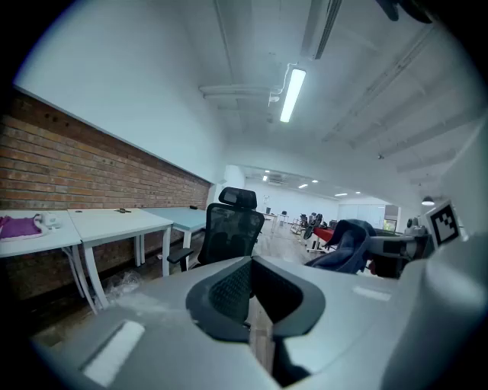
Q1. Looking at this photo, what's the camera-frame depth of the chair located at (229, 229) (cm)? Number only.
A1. 92.4

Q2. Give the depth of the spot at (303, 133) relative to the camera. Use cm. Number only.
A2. 288.1

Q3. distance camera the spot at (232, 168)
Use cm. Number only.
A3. 372.8

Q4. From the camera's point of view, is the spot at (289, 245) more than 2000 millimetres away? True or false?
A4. True

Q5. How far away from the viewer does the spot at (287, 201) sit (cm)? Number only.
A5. 515.8

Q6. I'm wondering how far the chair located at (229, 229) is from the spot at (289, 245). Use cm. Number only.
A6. 284.7

